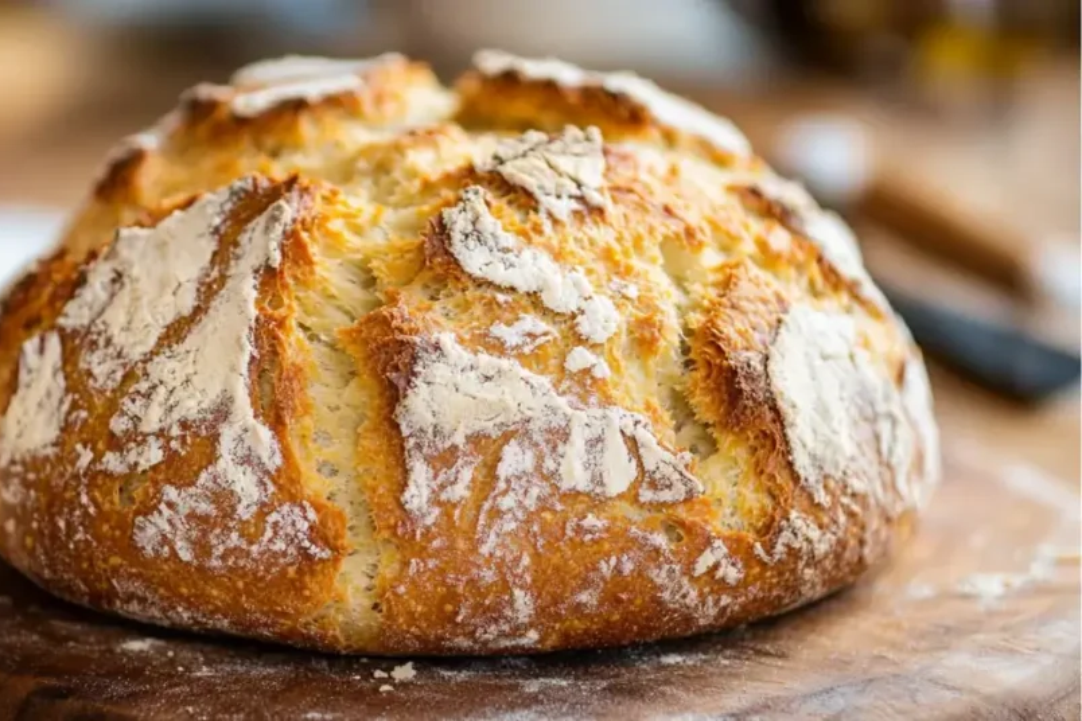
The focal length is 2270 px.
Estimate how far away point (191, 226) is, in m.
0.493
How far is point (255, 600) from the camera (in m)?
0.463
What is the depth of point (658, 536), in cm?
46.1
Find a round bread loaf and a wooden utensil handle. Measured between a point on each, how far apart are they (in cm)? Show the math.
Round bread loaf: at (446, 369), depth: about 45.8 cm
Wooden utensil handle: at (952, 230), depth: about 76.2 cm
Difference across the image: about 18.3 cm
Depth difference = 76.2 - 45.8 = 30.4 cm
Total distance = sqrt(difference across the image^2 + depth difference^2) = sqrt(18.3^2 + 30.4^2) = 35.5 cm
